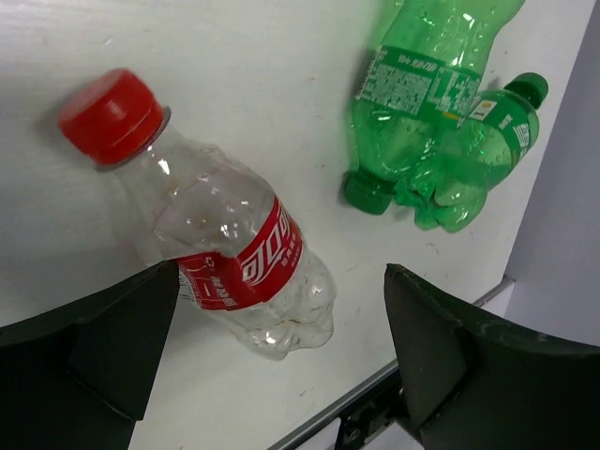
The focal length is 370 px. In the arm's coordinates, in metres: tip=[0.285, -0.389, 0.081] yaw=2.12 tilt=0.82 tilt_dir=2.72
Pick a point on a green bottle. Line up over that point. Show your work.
Green bottle: pixel (419, 88)
Going straight down, the gripper lands at: (270, 264)
Offset right in the picture ≈ 0.104 m
Offset up in the picture ≈ 0.062 m
Picture right, in the arm's axes = (cos(yaw), sin(yaw)) = (cos(2.12), sin(2.12)) = (-0.522, 0.853)
Picture up, in the arm's axes = (-sin(yaw), cos(yaw)) = (-0.853, -0.522)
Move = offset right * picture right + offset up * picture up = 0.104 * (-0.522, 0.853) + 0.062 * (-0.853, -0.522) = (-0.107, 0.056) m
Target = tip + move = (0.285, -0.389) + (-0.107, 0.056) = (0.178, -0.333) m
Length of the move = sqrt((-0.107)^2 + 0.056^2) = 0.121 m
Lined up before the move (within 0.02 m)? 0.121 >= 0.02, so no
